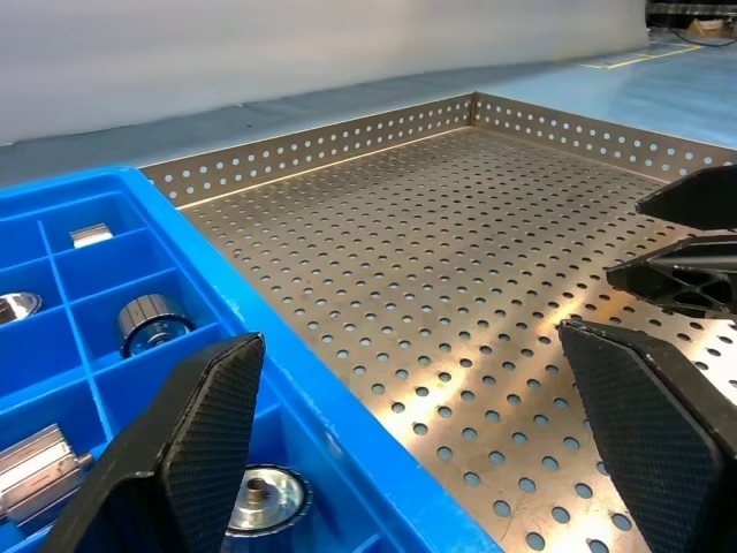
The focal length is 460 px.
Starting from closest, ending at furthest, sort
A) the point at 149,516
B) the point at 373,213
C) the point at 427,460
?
the point at 149,516, the point at 427,460, the point at 373,213

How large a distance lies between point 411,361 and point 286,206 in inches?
7.55

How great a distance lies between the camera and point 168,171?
1.223 feet

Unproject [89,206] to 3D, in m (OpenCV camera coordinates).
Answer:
(-0.173, -0.045, 0.279)

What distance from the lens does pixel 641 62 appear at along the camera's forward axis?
87.4 cm

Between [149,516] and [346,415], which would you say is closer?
[149,516]

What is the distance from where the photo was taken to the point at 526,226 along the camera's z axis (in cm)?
33.7

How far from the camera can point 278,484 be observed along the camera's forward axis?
0.143 metres

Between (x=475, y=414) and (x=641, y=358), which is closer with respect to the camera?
(x=641, y=358)

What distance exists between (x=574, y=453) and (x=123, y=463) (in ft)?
0.569

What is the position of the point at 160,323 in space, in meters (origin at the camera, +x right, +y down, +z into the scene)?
(-0.090, 0.019, 0.197)

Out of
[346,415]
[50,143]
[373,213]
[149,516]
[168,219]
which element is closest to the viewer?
[149,516]

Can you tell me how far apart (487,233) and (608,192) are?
0.467ft

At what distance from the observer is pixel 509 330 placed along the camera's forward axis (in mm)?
243

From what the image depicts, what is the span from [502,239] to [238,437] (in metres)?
0.268

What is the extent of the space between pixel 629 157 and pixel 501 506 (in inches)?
15.18

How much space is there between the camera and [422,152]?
0.464 meters

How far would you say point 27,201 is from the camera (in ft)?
0.866

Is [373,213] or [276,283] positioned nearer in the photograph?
[276,283]

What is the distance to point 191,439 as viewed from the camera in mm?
67

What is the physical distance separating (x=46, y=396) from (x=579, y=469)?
19.9cm

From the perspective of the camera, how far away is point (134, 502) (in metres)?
0.059

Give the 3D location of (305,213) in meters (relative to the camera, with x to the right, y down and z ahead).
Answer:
(-0.049, -0.051, 0.353)
